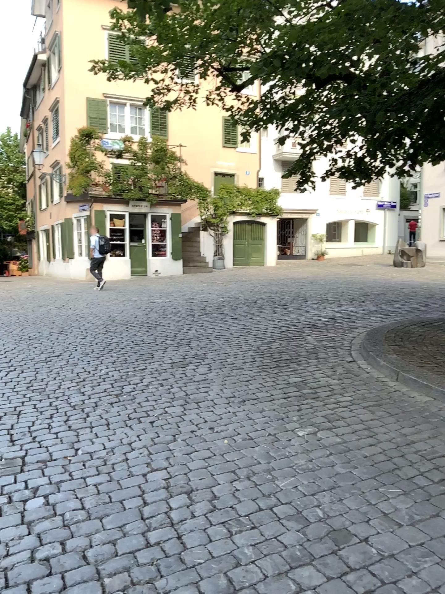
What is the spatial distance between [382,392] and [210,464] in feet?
6.65

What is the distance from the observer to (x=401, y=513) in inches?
102

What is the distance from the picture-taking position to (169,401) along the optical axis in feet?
14.5

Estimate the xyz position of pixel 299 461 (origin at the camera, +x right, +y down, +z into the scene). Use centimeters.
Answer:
(49, 107, 318)

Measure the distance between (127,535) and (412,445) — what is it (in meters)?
2.02

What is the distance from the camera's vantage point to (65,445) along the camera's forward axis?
352cm

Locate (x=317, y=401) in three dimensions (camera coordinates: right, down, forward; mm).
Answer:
(821, 925, 4309)

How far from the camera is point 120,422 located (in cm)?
394

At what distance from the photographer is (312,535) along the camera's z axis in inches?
94.7

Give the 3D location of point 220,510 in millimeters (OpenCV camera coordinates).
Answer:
(-17, 1145, 2629)

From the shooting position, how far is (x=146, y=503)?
8.93 feet

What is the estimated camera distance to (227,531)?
244cm

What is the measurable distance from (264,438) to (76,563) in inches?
64.5

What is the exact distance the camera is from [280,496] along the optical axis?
2.76 metres

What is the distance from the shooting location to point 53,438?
144 inches
